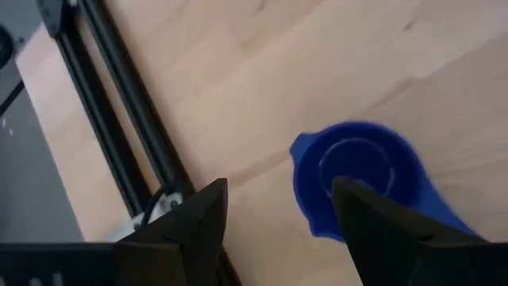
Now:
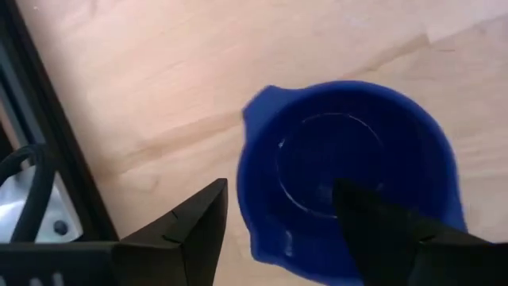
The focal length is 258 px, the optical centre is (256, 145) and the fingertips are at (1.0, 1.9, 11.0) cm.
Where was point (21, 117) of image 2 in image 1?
[160, 169]
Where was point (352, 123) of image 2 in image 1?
[363, 145]
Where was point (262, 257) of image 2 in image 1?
[319, 234]
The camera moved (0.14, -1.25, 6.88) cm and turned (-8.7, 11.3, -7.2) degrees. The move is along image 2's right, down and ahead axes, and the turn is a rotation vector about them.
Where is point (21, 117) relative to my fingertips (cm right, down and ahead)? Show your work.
Same point in image 1: (160, 169)
Lens distortion: small
Corrected for the turn = (160, 169) rotated by (8.7, -11.3, 7.2) degrees = (97, 113)
Disparity in x = 97 - 21 = 76 px
Pixels from centre = 97 - 256 = -159 px
Depth = (focal length * move right - pixels from centre * move ahead) / disparity = (258 * 0.14 - (-159) * 6.88) / 76 = (36.12 - (-1093.92)) / 76 = 1130.04 / 76 = 14.9 cm
Right of the camera = (x - centre x) * depth / focal length = (21 - 256) * 14.9 / 258 = -13.6 cm
Down from the camera = (y - centre y) * depth / focal length = (117 - 145) * 14.9 / 258 = -1.6 cm
From the fingertips = (right, down, depth) - fingertips = (-13.6, -1.6, 14.9) - (1.0, 1.9, 11.0) = (-14.6, -3.5, 3.9) cm
Between the fingers? no
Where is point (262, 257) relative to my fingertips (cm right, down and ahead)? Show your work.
Same point in image 1: (319, 234)
Lens distortion: small
Corrected for the turn = (319, 234) rotated by (8.7, -11.3, 7.2) degrees = (257, 194)
Disparity in y = 194 - 257 = -63 px
Pixels from centre = 194 - 145 = 49 px
Depth = (focal length * move down - pixels from centre * move ahead) / disparity = (258 * (-1.25) - 49 * 6.88) / (-63) = (-322.5 - 337.12) / (-63) = -659.62 / (-63) = 10.5 cm
Right of the camera = (x - centre x) * depth / focal length = (262 - 256) * 10.5 / 258 = 0.2 cm
Down from the camera = (y - centre y) * depth / focal length = (257 - 145) * 10.5 / 258 = 4.6 cm
From the fingertips = (right, down, depth) - fingertips = (0.2, 4.6, 10.5) - (1.0, 1.9, 11.0) = (-0.8, 2.7, -0.5) cm
Between the fingers? no
